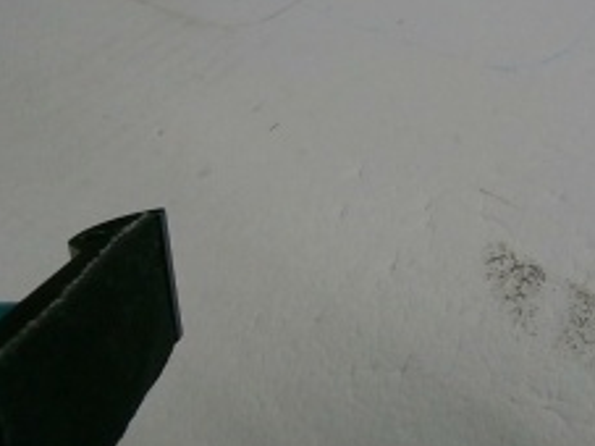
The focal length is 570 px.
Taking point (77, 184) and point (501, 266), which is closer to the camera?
point (501, 266)

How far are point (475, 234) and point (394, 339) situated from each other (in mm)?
45

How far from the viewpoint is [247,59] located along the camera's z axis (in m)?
0.255

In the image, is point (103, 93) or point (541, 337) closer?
point (541, 337)

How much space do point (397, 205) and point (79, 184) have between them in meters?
0.113

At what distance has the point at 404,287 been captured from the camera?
16.8cm

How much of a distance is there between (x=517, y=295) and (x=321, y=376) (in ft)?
0.200

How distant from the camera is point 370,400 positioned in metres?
0.148

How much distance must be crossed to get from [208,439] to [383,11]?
0.205 meters

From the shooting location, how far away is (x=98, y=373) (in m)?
0.075

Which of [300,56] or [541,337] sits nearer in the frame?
[541,337]

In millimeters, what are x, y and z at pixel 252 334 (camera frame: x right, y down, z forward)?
(-12, 31, 166)

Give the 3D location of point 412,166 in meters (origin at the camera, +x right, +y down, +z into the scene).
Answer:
(0.041, -0.020, 0.198)

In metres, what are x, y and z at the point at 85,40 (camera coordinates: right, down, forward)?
(-0.098, -0.086, 0.282)

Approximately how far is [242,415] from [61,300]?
9.3 cm

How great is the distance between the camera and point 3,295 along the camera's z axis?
0.189 m

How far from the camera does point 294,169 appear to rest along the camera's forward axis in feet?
0.675

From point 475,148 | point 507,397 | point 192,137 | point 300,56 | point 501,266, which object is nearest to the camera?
point 507,397

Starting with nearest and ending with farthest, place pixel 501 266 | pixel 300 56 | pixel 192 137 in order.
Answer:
1. pixel 501 266
2. pixel 192 137
3. pixel 300 56

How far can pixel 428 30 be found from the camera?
25.3cm

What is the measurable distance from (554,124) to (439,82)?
0.050 meters

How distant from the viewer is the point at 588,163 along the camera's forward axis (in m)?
0.188

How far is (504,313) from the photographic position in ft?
0.515
